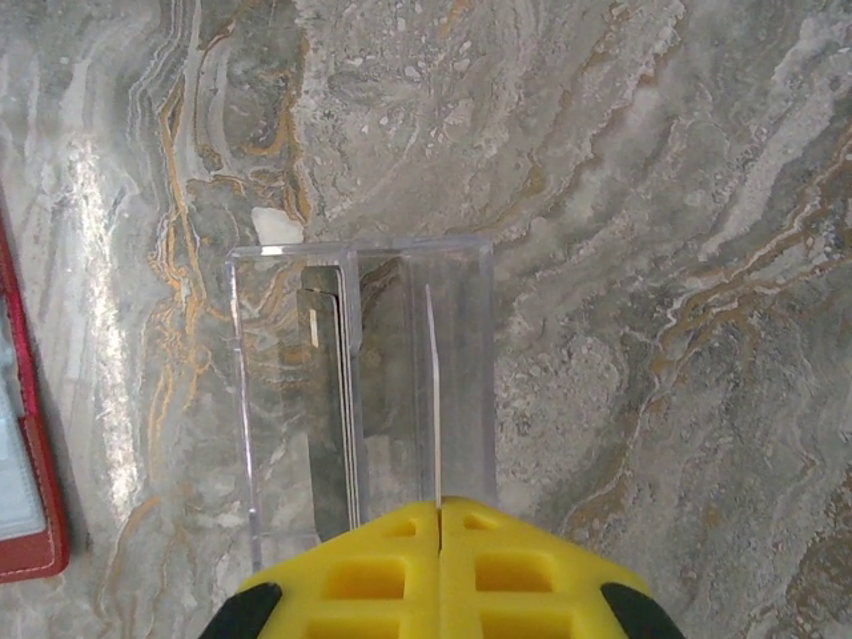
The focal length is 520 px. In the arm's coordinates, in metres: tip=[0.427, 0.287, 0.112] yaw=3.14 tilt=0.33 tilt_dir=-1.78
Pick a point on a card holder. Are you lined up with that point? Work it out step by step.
Card holder: pixel (33, 529)
Spot straight below the gripper: (414, 394)
Offset right in the picture: about -0.135 m
Offset up in the picture: about -0.045 m
Picture right, in the arm's axes = (cos(yaw), sin(yaw)) = (cos(3.14), sin(3.14)) = (-1.000, 0.002)
Picture up, in the arm's axes = (-sin(yaw), cos(yaw)) = (-0.002, -1.000)
Move = offset right * picture right + offset up * picture up = -0.135 * (-1.000, 0.002) + (-0.045) * (-0.002, -1.000) = (0.135, 0.045) m
Target = tip + move = (0.427, 0.287) + (0.135, 0.045) = (0.562, 0.332) m
Length of the move = sqrt(0.135^2 + 0.045^2) = 0.142 m
Lined up (within 0.02 m)? 0.142 >= 0.02, so no
